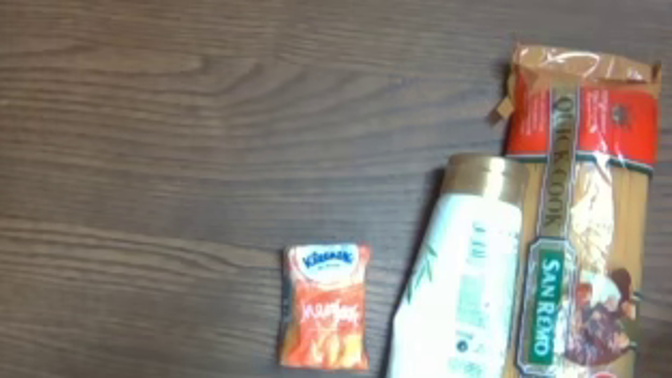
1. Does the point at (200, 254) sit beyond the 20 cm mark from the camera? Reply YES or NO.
YES
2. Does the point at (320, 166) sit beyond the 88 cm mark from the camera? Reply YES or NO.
NO
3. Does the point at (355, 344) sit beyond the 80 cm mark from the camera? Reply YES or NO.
NO
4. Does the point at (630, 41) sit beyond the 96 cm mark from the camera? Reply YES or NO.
NO
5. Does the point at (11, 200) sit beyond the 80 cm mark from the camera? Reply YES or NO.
NO
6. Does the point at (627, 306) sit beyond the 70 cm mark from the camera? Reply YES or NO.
NO
